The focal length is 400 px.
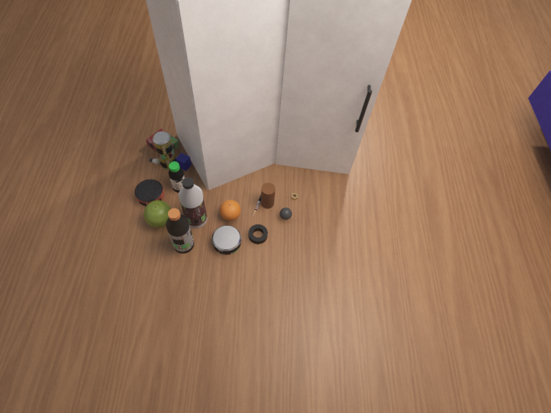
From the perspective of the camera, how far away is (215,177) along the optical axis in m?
1.246

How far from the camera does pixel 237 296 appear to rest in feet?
3.621

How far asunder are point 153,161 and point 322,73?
63.2 centimetres

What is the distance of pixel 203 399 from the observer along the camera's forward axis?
965mm

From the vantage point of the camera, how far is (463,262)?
1.195 metres

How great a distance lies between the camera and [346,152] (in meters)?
1.250

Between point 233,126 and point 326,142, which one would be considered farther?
point 326,142

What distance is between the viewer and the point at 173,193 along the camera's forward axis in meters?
1.268

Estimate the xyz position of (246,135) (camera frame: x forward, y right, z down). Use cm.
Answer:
(115.8, -8.3, -20.8)

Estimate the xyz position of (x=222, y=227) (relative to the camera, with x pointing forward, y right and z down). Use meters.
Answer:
(1.174, -0.158, 0.062)

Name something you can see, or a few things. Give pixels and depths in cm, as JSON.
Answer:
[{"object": "cylinder", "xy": [268, 195], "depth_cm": 119.3}, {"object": "can", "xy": [164, 149], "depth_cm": 122.4}, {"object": "ball", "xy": [286, 213], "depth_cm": 121.0}]

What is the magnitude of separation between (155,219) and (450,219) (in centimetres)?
91.9

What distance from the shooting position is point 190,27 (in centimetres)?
79.7

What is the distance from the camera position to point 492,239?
48.90 inches

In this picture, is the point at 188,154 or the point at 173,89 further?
the point at 188,154

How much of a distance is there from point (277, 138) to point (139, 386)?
788mm

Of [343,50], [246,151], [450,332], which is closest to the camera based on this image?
[343,50]

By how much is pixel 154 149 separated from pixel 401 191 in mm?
844
